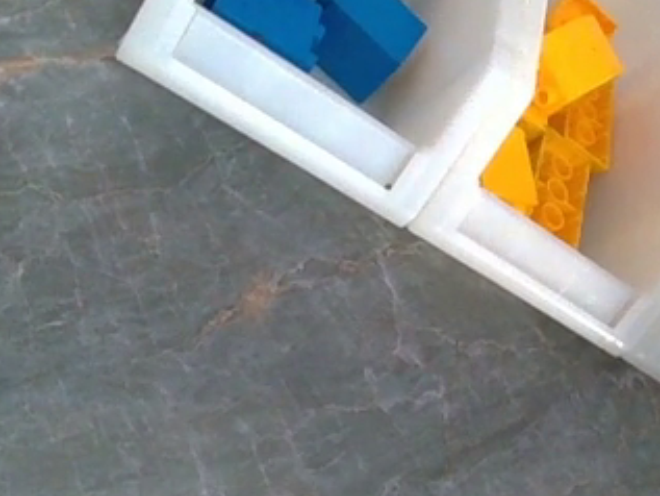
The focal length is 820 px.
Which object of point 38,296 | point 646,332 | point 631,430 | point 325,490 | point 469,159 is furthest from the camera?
point 631,430

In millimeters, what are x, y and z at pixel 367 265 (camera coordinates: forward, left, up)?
(332, -16, -7)

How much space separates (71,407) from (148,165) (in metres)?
0.091

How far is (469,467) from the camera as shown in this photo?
0.318 metres

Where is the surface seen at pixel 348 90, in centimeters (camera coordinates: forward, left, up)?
(35.5, -0.9, 6.7)

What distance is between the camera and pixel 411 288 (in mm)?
340

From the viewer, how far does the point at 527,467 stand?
0.335 metres

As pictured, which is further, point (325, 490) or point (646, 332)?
point (646, 332)

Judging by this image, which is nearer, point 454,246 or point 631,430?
point 454,246

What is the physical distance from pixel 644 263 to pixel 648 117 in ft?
0.306

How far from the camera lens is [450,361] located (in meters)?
0.335

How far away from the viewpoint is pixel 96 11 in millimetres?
312

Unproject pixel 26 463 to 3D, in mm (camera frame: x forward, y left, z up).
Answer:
(236, 86, -62)

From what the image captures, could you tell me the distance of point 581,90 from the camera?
36.4 cm

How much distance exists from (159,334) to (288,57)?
113 millimetres

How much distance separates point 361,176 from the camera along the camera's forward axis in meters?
0.302

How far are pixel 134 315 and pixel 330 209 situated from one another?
3.81 inches

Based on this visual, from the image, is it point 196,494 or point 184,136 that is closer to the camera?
point 196,494

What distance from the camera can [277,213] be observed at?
0.319 meters

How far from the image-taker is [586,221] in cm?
40.8

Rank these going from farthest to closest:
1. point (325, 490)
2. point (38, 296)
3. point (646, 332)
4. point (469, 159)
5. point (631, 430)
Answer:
point (631, 430) > point (646, 332) > point (469, 159) > point (325, 490) > point (38, 296)

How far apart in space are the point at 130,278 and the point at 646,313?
21.3 centimetres

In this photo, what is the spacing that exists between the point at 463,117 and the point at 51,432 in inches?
6.87
